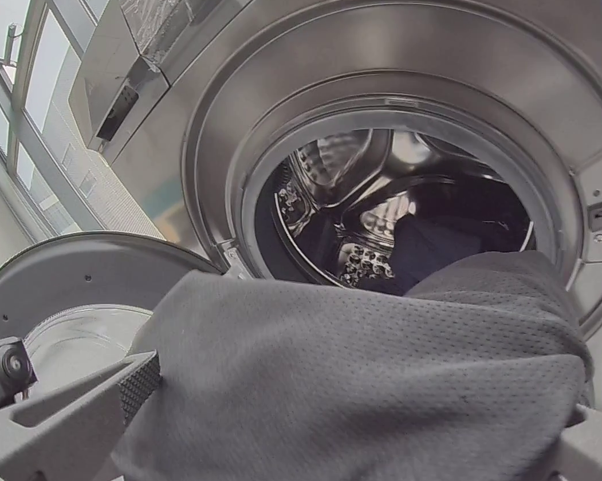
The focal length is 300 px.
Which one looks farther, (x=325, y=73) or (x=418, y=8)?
(x=325, y=73)

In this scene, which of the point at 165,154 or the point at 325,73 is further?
the point at 165,154

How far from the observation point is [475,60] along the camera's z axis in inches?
5.71

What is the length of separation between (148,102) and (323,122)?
184mm

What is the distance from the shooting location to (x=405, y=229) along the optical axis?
18.56 inches

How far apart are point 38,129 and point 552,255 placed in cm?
313.0

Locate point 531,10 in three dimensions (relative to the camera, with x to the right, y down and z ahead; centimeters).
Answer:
(12.9, -12.1, 10.8)

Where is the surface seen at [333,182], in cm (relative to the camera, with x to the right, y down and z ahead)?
(6.5, -11.7, 59.6)

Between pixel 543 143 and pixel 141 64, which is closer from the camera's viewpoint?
pixel 543 143

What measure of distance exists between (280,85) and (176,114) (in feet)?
0.371

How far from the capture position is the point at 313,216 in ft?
2.173

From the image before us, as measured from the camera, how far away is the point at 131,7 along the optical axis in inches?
7.54

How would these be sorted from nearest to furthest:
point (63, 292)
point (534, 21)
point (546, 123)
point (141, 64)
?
1. point (534, 21)
2. point (546, 123)
3. point (141, 64)
4. point (63, 292)

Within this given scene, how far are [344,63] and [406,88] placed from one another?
0.046 metres

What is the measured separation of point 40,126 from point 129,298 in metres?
2.712

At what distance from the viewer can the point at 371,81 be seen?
0.596 ft

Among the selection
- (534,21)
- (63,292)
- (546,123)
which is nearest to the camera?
(534,21)

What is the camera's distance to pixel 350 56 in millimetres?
175

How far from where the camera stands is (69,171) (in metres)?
2.042

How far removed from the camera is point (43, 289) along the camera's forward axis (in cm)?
27.7

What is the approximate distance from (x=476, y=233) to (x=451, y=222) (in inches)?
1.67

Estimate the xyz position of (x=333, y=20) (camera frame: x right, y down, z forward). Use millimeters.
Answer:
(22, -140, 160)

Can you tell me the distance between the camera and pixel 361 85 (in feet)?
0.610
